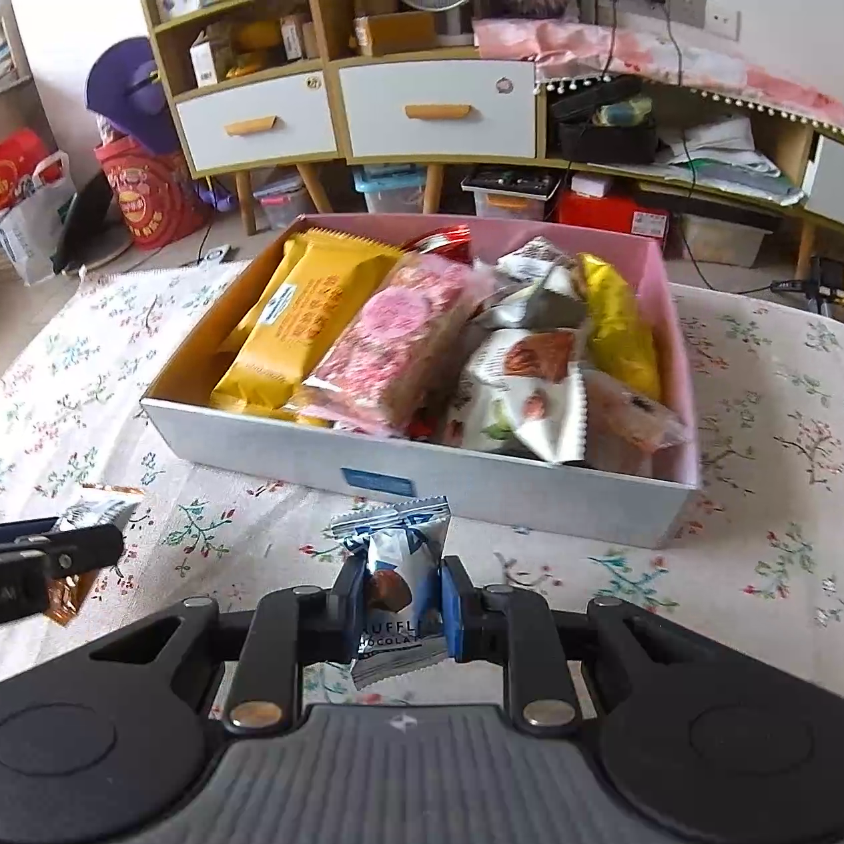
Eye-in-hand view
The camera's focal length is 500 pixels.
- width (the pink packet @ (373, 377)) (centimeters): 4.1
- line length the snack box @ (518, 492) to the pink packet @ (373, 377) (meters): 0.070
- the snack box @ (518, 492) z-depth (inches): 7.3
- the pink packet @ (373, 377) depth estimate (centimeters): 18.8
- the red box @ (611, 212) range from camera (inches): 32.8
